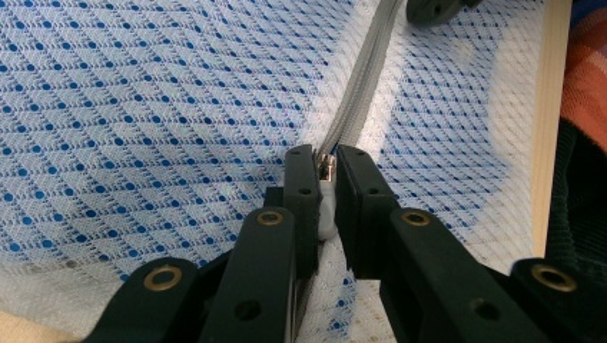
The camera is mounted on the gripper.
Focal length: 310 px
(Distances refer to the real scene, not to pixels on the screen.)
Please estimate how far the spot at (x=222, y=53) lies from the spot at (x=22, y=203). 8.4 centimeters
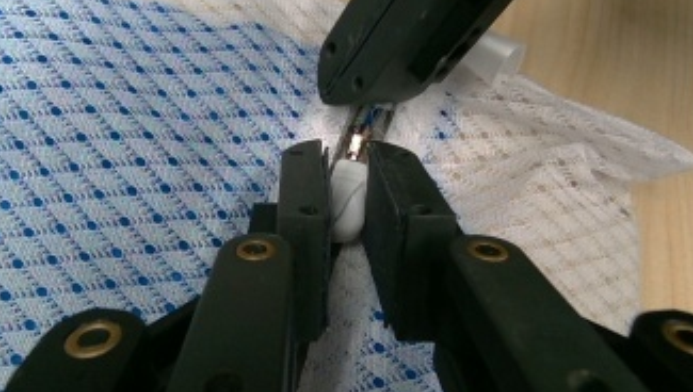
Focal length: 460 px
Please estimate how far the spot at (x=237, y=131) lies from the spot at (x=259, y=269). 5.7 centimeters
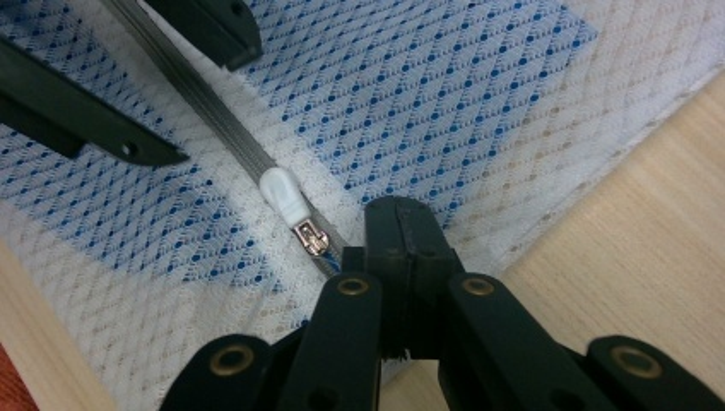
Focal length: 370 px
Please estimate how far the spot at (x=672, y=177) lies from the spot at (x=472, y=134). 6.0 centimeters
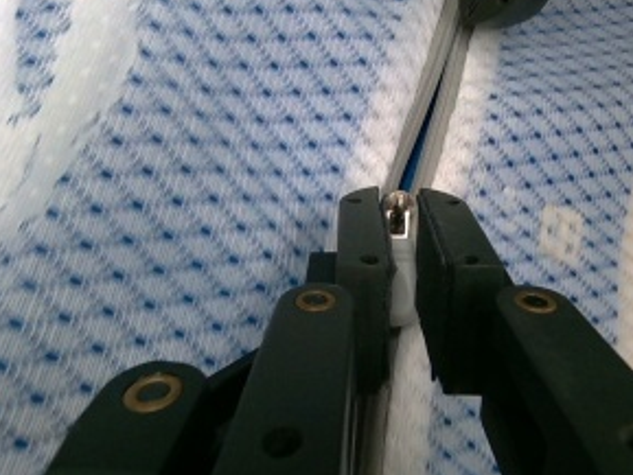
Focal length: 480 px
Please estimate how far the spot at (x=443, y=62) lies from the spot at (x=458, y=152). 2.7 centimeters
